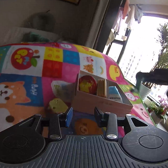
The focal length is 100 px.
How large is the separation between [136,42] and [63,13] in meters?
2.084

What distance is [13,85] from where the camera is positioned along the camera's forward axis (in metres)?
0.273

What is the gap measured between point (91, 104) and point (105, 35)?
1.110m

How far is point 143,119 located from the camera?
0.355 meters

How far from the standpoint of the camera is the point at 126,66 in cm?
257.8

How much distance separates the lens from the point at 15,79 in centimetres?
30.7

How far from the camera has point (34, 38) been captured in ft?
2.663

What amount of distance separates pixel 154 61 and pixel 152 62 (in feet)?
0.265

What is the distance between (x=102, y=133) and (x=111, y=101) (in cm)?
9.6

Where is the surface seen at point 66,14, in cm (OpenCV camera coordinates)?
(-23.3, -94.8, 104.9)

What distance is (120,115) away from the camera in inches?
11.61

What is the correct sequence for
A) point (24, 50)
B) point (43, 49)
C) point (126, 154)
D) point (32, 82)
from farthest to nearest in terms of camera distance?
point (43, 49)
point (24, 50)
point (32, 82)
point (126, 154)

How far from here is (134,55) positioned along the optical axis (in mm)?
2325

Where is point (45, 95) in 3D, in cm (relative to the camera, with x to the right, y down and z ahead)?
(-12.7, 3.6, 29.8)

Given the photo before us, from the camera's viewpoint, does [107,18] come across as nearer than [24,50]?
No

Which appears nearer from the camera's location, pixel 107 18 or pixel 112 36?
pixel 107 18

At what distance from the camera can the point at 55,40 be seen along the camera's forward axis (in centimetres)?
97.6
